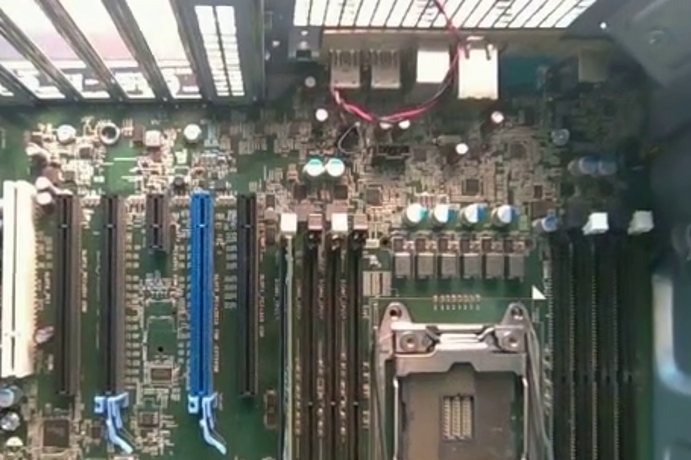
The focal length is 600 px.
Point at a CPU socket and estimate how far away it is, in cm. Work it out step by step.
Location: (456, 412)
Edges: (372, 415), (527, 415)
Apparent span = 527 - 372 = 155 px
Real span: about 7.1 cm
Depth = focal length * real span / apparent span = 600 * 7.1 / 155 = 27.5 cm
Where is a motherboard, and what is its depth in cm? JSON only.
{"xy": [471, 167], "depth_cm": 27.7}
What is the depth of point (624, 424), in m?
0.270
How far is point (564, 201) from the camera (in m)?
0.277
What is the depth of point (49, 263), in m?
0.275
